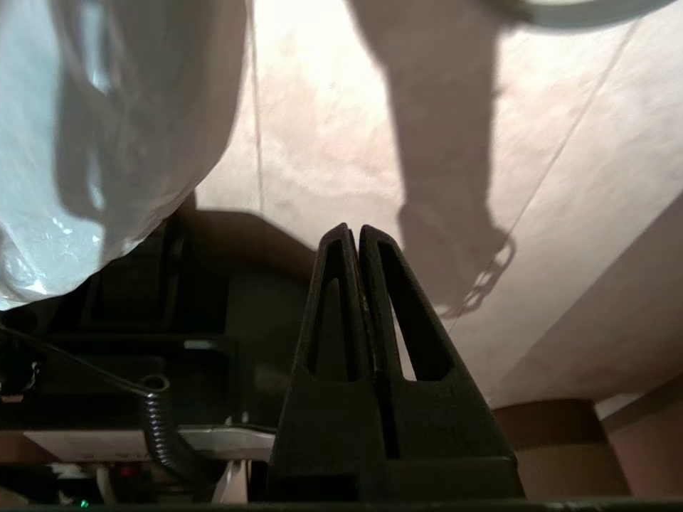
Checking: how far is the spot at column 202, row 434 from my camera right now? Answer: The distance between the lens and the spot at column 202, row 434 is 35.0 centimetres.
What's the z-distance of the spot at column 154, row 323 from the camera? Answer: The spot at column 154, row 323 sits 41.1 centimetres from the camera.
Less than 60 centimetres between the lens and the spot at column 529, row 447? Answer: no
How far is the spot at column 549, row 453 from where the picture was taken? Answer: In this image, the depth of the spot at column 549, row 453 is roughly 97.0 centimetres.
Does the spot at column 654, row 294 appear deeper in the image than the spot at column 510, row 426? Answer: no
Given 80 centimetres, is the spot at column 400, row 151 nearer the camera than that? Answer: yes
